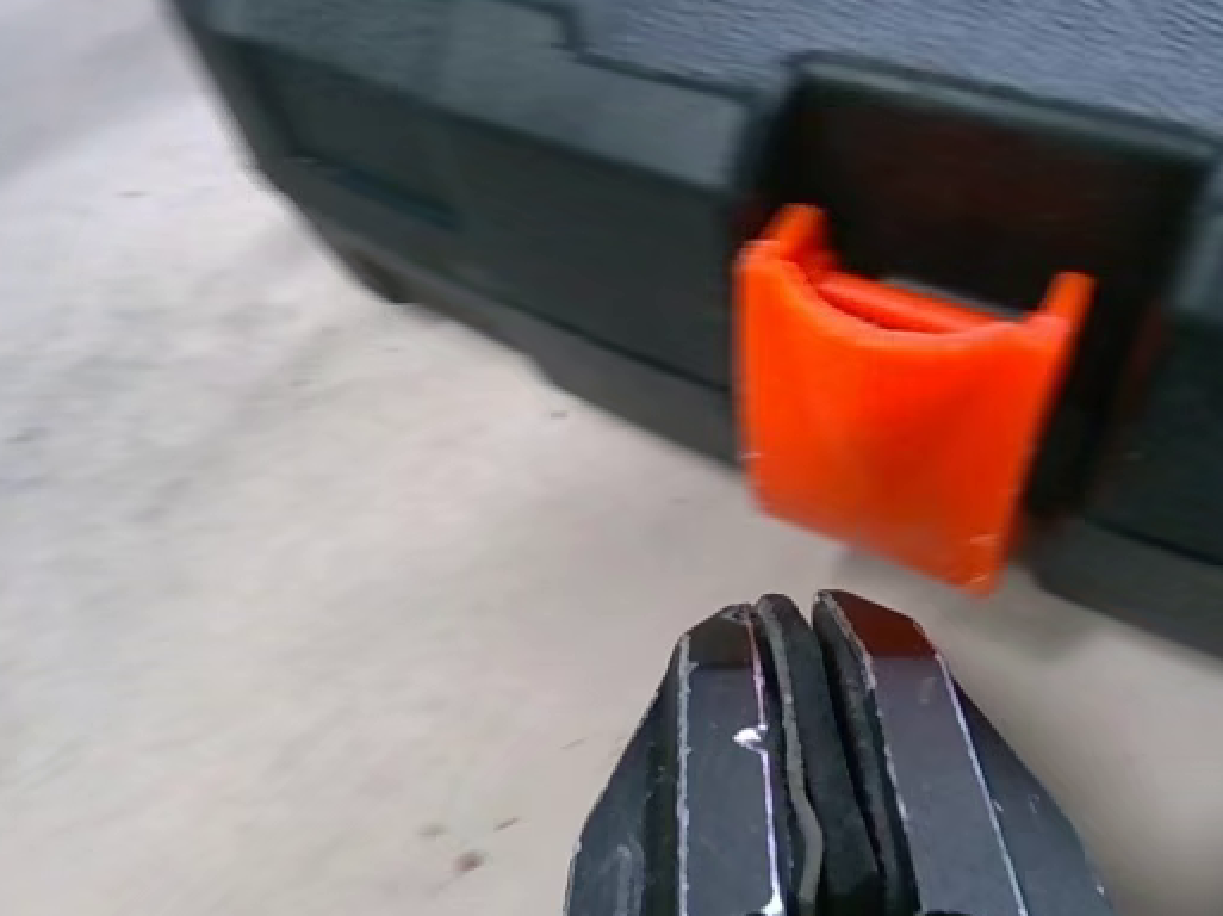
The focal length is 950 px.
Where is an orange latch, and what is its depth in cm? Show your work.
Position in the image: (890, 401)
Edge pixels: (738, 340), (1037, 436)
Size in pixels = √((1037 - 738)² + (436 - 340)²) = 314 px
Real size ≈ 2.9 cm
Depth = focal length × real size / size in pixels = 950 × 2.9 / 314 = 8.8 cm
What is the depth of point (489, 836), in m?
0.11
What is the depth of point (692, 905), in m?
0.06
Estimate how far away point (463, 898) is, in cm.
11.1
